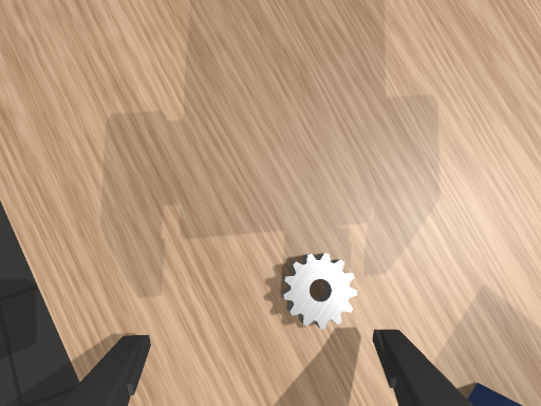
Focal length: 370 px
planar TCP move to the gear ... Right: 0.026 metres and up: 0.010 metres.
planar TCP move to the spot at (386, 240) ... Right: 0.052 metres and up: 0.019 metres.
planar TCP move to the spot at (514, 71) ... Right: 0.118 metres and up: 0.080 metres.
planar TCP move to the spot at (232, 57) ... Left: 0.011 metres and up: 0.086 metres.
